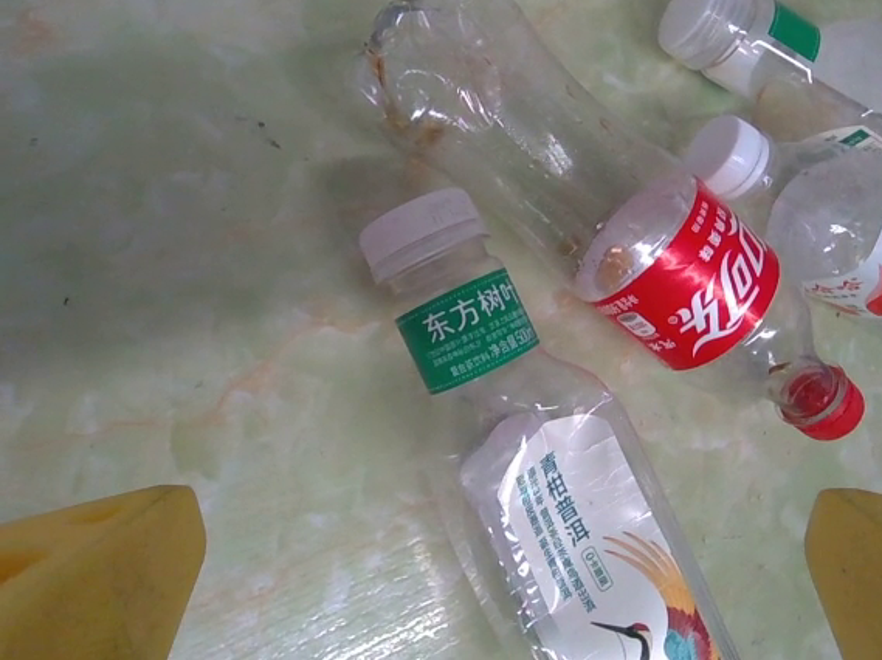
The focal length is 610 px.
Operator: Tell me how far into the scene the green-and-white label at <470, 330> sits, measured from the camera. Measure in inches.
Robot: About 7 in.
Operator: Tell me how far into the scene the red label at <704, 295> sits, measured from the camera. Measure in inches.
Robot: About 8 in.
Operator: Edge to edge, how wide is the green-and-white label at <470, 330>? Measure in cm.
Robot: About 4 cm.
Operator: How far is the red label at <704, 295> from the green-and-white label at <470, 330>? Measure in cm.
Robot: About 8 cm.
